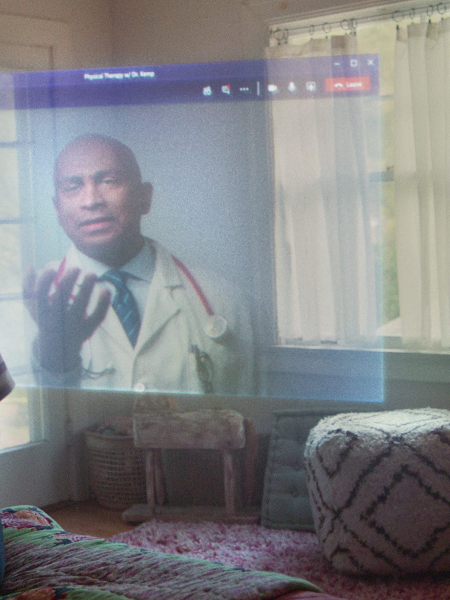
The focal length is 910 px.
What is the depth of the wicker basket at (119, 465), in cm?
429.3
